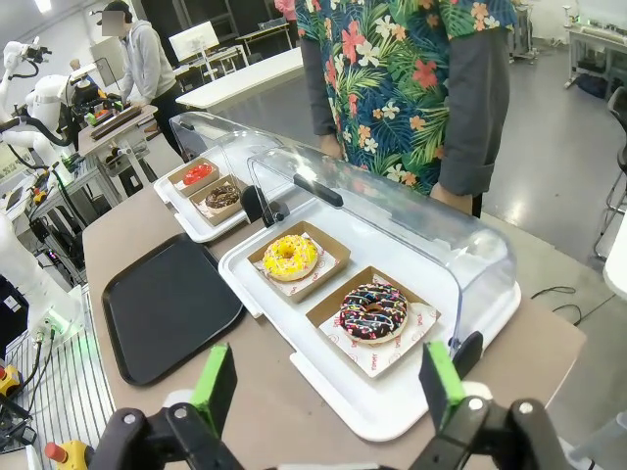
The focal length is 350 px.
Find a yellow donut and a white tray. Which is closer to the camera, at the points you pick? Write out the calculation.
Yellow donut: pixel (290, 258), depth ≈ 59.9 cm
White tray: pixel (379, 406), depth ≈ 39.8 cm
Comparison: 39.8 < 59.9
Closer to the camera: white tray
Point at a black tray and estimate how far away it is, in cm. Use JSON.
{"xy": [168, 304], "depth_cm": 64.1}
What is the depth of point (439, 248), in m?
0.355
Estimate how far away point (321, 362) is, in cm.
46.6
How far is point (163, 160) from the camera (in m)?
3.187
